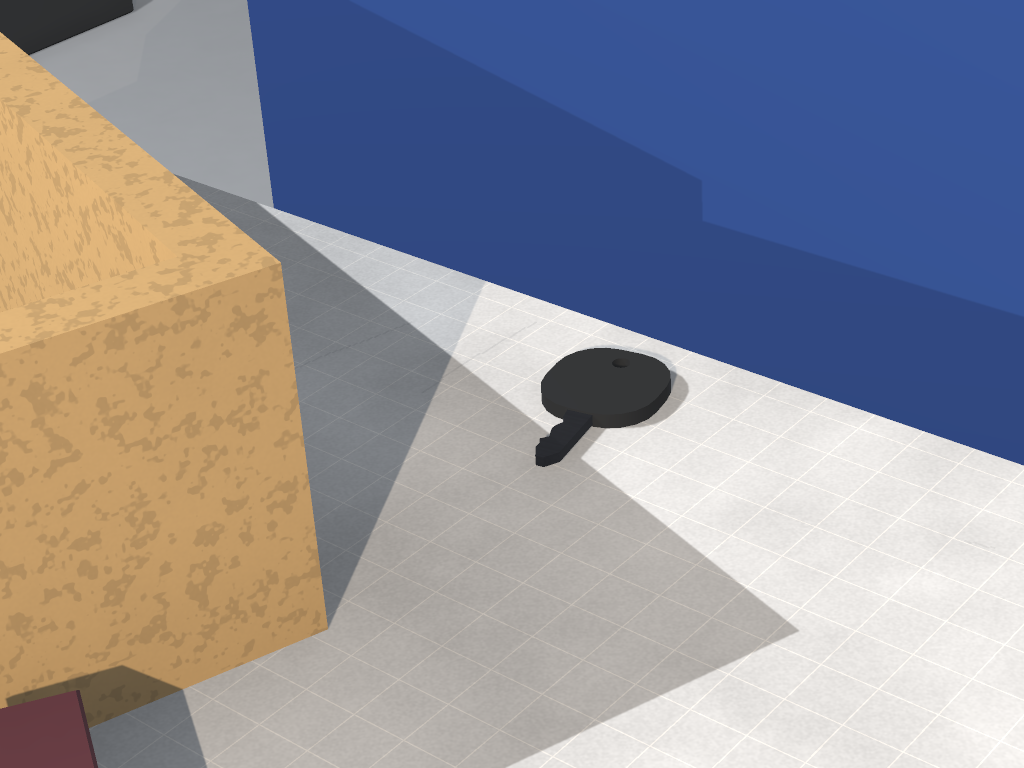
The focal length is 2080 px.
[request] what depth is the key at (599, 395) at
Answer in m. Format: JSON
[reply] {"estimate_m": 0.435}
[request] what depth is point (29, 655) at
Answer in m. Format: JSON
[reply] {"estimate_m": 0.344}
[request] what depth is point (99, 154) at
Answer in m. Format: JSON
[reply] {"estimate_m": 0.380}
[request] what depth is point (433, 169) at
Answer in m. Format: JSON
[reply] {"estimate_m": 0.994}
